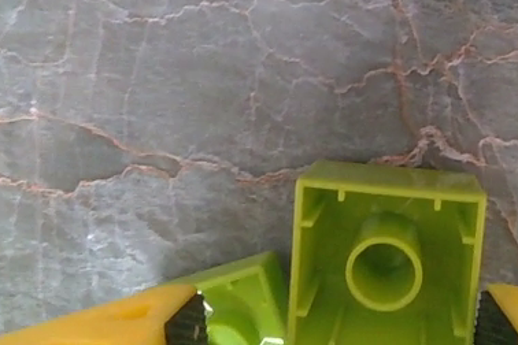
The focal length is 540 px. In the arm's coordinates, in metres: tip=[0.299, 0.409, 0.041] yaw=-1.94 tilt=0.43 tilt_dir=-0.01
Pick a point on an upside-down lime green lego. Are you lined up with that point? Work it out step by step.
Upside-down lime green lego: at (388, 256)
Where the gripper would land: (344, 298)
Offset right in the image: about 0.008 m
Offset up in the image: about 0.007 m
Image right, in the arm's axes = (cos(yaw), sin(yaw)) = (cos(-1.94), sin(-1.94)) = (-0.361, -0.933)
Image up, in the arm's axes = (-sin(yaw), cos(yaw)) = (0.933, -0.361)
Move = offset right * image right + offset up * image up = 0.008 * (-0.361, -0.933) + 0.007 * (0.933, -0.361) = (0.004, -0.010) m
Target = tip + move = (0.299, 0.409) + (0.004, -0.010) = (0.303, 0.399) m
Length of the move = sqrt(0.004^2 + (-0.010)^2) = 0.011 m
Lined up (within 0.02 m)? 0.011 < 0.02, so yes
